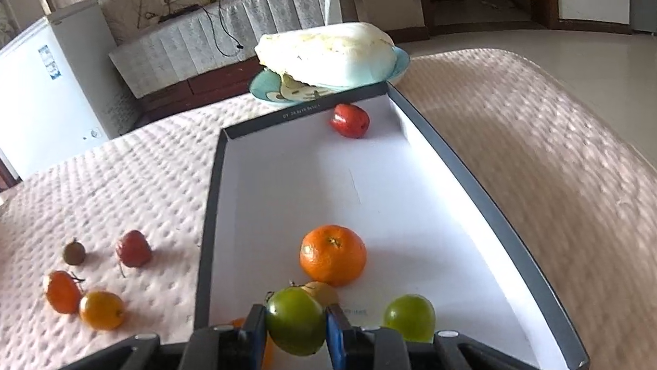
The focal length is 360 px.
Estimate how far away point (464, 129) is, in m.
0.306
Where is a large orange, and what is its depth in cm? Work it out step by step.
Pixel: (333, 255)
Edge pixels: (301, 245), (365, 265)
Span in pixels = sqrt((365 - 301)^2 + (265 - 245)^2) = 67 px
Actual span ≈ 4.0 cm
Depth = focal length * actual span / span in pixels = 360 * 4.0 / 67 = 21.5 cm
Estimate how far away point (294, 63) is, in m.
0.413
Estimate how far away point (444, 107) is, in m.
0.343
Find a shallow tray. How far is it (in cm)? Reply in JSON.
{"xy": [208, 228], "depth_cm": 24.0}
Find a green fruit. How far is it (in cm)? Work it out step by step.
Pixel: (295, 327)
Edge pixels: (296, 286), (296, 355)
Span in pixels = 355 - 286 = 69 px
Actual span ≈ 2.8 cm
Depth = focal length * actual span / span in pixels = 360 * 2.8 / 69 = 14.6 cm
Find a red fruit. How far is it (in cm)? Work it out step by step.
Pixel: (350, 119)
Edge pixels: (333, 115), (369, 127)
Span in pixels = sqrt((369 - 333)^2 + (127 - 115)^2) = 38 px
Actual span ≈ 3.6 cm
Depth = focal length * actual span / span in pixels = 360 * 3.6 / 38 = 34.1 cm
